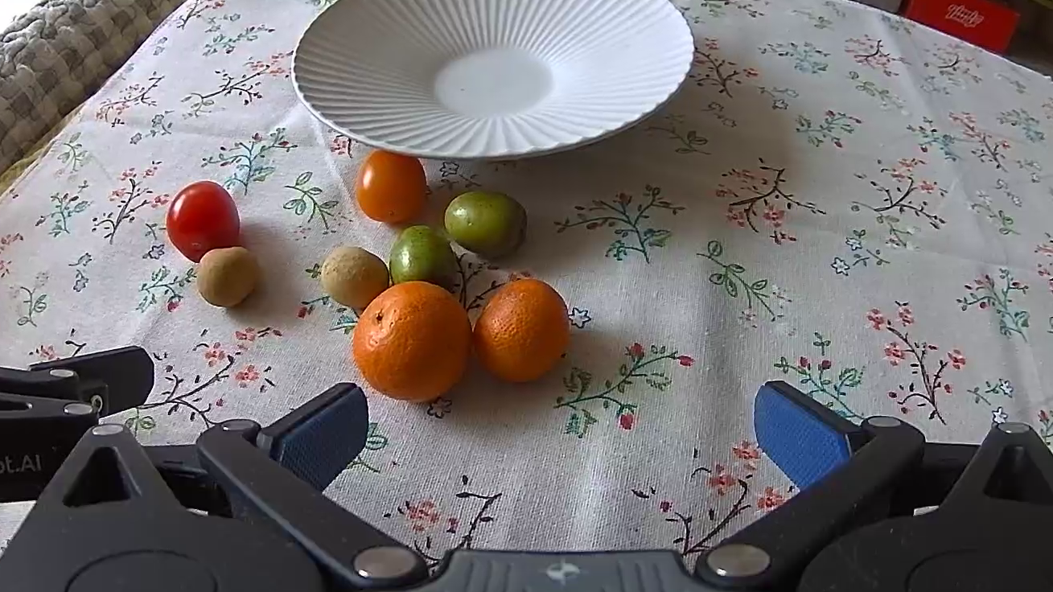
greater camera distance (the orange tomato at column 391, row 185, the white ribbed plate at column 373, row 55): white ribbed plate
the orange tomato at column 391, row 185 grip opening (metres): 0.03
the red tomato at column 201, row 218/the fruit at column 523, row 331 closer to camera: fruit
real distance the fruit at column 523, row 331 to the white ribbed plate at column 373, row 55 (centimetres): 20
